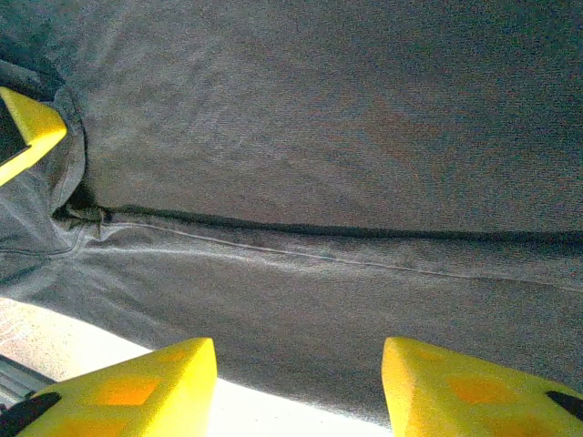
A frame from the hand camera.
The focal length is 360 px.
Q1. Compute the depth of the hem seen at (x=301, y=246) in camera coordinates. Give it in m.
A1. 0.192

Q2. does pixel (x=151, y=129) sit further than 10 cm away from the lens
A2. yes

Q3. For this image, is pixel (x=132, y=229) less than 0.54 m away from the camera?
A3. yes

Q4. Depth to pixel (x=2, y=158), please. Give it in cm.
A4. 19.2

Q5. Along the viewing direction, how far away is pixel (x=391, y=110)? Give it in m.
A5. 0.149

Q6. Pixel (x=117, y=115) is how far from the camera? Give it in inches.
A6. 9.1

